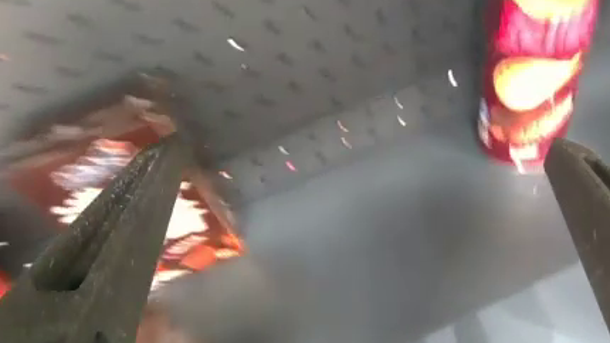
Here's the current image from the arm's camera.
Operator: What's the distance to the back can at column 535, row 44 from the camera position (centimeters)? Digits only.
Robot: 26.0
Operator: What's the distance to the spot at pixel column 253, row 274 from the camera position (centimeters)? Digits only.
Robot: 35.0
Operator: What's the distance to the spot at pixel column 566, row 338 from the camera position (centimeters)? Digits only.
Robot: 27.6
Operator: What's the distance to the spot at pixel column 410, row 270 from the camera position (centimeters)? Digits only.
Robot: 32.5
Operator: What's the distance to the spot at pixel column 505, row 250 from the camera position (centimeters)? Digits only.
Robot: 32.0
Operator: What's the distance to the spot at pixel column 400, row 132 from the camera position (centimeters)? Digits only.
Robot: 39.4
